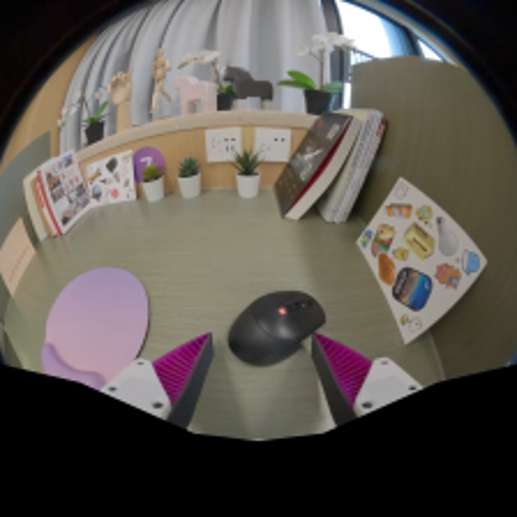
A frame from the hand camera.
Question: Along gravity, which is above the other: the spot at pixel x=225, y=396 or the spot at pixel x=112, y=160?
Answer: spot at pixel x=112, y=160

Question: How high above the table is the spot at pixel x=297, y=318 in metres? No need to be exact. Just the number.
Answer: 0.03

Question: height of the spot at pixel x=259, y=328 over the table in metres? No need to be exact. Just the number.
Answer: 0.03

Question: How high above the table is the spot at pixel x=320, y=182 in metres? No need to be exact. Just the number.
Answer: 0.08

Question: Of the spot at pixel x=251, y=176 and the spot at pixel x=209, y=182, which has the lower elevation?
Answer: spot at pixel x=209, y=182

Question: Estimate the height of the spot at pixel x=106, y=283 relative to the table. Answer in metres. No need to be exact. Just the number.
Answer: 0.00

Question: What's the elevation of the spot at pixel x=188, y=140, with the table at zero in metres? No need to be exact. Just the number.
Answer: 0.14

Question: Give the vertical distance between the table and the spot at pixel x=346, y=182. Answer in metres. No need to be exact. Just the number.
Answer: 0.09

